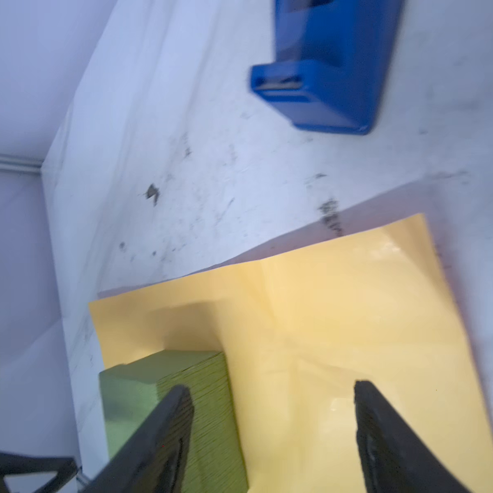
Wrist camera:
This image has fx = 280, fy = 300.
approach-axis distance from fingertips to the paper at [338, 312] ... 9.4 cm
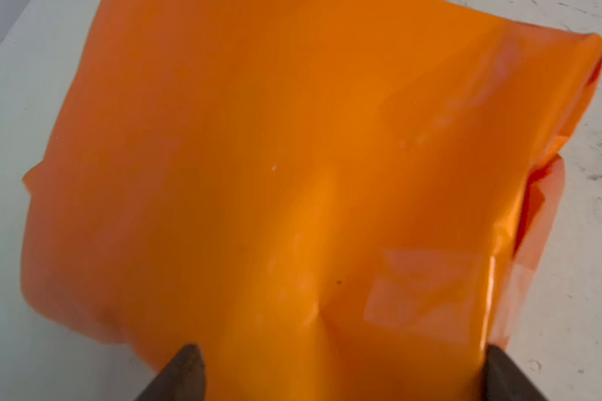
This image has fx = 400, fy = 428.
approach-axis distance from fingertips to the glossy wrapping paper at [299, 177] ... 4.3 cm
